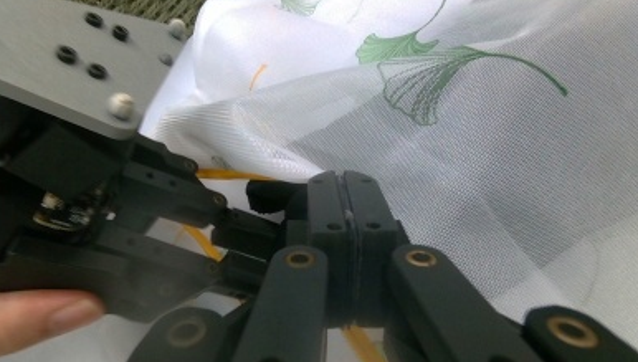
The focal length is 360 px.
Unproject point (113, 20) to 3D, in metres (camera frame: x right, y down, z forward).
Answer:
(-0.048, -0.037, 0.081)

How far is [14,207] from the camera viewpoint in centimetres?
8.4

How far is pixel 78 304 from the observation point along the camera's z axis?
9.2cm

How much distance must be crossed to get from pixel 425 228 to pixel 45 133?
0.453ft

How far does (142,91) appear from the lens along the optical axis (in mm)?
76

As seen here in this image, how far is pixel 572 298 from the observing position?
0.556ft

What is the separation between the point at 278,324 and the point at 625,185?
191 millimetres

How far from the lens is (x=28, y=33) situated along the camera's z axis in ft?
0.212

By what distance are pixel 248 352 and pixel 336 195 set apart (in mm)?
68

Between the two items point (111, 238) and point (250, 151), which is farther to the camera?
point (250, 151)

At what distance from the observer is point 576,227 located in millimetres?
176

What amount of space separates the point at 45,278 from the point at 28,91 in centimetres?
5.3

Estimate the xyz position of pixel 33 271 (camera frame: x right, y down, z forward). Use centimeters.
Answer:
(-7.1, 2.3, 8.7)

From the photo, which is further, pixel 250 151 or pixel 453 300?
pixel 250 151

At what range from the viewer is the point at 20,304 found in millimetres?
87

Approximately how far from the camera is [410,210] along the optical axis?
6.23 inches

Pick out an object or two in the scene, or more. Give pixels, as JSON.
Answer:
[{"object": "mesh", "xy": [471, 147]}]

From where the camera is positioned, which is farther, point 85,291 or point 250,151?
point 250,151
